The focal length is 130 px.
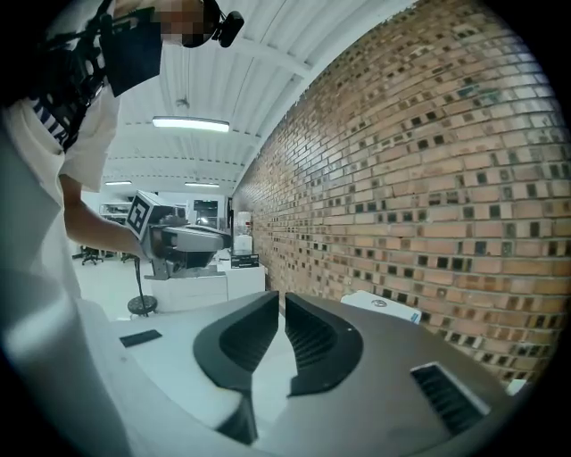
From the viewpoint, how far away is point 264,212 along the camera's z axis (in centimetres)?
199.5

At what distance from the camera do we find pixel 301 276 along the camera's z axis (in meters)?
1.15

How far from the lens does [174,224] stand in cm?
20.9

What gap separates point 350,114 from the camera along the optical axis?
26.46 inches

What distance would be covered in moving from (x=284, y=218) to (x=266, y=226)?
0.54 meters

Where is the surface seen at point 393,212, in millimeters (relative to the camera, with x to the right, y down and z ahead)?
(523, -59, 512)

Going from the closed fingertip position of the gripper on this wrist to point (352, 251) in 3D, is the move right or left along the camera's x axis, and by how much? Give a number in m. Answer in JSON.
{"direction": "right", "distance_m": 0.423}

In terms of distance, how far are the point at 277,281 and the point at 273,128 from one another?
2188 millimetres

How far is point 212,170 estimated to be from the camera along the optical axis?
3.86 metres

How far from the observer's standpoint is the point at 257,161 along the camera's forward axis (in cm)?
243.0

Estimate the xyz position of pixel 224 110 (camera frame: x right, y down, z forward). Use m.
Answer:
(-0.941, -1.931, 1.737)

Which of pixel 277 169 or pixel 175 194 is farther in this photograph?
pixel 175 194

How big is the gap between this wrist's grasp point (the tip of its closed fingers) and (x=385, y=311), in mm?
588

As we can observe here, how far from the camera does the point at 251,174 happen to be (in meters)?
2.82

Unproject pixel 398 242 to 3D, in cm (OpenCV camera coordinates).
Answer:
(53.3, 7.6, 49.2)

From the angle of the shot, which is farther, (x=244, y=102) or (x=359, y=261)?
(x=244, y=102)

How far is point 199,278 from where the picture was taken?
4.384ft

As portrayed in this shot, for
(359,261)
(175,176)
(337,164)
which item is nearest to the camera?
(359,261)

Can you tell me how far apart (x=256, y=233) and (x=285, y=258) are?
107.5 cm

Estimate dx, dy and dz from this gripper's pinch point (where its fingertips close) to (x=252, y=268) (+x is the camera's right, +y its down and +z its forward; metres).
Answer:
(-0.350, 0.495, 1.555)

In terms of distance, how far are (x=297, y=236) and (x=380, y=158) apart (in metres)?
0.88

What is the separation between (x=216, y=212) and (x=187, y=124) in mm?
3995

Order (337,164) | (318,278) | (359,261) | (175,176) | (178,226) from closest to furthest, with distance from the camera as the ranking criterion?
1. (178,226)
2. (359,261)
3. (337,164)
4. (318,278)
5. (175,176)

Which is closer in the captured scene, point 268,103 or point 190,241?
point 190,241

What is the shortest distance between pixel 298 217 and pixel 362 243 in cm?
64.4

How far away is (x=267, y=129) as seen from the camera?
201.8cm

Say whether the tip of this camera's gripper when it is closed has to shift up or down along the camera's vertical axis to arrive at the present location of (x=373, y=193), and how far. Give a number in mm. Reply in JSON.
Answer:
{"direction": "up", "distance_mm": 220}
